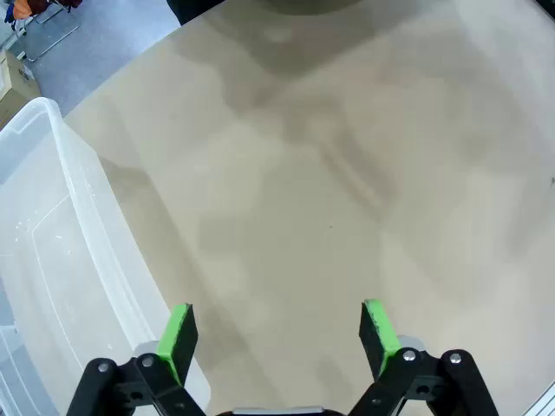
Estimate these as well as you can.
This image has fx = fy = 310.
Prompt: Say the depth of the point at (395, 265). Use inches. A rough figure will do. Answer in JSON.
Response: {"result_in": 10}

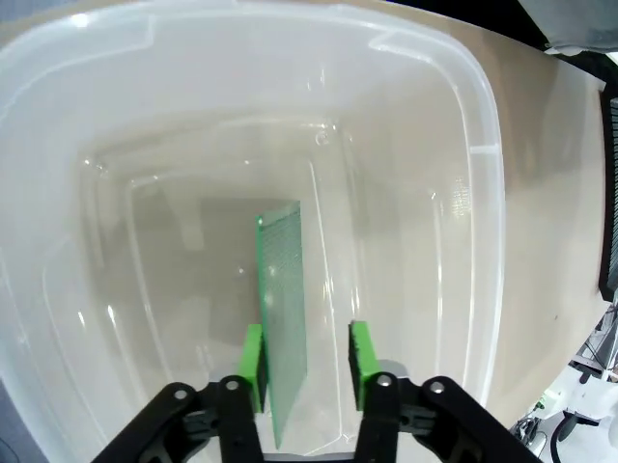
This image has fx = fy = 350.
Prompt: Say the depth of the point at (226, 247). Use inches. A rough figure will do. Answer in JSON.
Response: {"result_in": 8}

